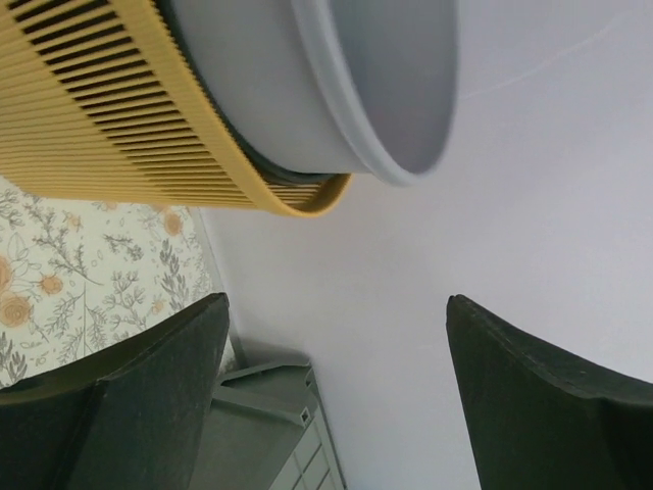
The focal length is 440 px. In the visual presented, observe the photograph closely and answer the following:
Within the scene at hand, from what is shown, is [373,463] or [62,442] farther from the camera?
[373,463]

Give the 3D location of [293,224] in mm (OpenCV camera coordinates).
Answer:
(-41, -26, 559)

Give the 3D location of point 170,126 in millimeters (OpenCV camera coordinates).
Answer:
(-83, -63, 237)

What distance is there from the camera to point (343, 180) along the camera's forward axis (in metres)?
0.333

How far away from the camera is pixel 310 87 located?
0.189 m

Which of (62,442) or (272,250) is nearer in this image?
(62,442)

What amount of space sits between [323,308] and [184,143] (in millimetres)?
382

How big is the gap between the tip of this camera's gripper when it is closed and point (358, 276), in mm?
396

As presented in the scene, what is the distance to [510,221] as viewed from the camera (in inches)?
16.91

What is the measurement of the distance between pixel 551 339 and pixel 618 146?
0.687 ft

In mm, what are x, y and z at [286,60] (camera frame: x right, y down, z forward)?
(-17, -77, 186)

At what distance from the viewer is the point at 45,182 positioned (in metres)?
0.376

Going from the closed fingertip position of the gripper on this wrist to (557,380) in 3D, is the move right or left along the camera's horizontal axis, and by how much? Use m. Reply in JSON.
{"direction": "right", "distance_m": 0.038}

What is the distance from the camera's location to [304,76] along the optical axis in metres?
0.186

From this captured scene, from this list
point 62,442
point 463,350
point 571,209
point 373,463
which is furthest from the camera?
point 373,463

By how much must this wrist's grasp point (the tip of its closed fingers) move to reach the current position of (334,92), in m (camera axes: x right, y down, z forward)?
(-0.001, -0.084, 0.033)

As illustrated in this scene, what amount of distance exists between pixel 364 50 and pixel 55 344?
1.343 ft

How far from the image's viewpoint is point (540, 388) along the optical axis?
0.080 meters

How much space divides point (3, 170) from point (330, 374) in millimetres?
456

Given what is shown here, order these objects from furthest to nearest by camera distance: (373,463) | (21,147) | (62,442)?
(373,463) > (21,147) > (62,442)

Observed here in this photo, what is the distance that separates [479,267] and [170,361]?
16.29 inches

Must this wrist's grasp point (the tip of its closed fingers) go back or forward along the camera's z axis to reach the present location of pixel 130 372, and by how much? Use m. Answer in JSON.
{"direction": "back", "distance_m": 0.064}

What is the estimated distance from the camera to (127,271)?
1.692 feet

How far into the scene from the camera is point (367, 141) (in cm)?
20.4

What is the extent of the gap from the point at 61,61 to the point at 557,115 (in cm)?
37.1

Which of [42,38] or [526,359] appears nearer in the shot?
[526,359]

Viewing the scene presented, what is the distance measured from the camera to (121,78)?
0.750 ft
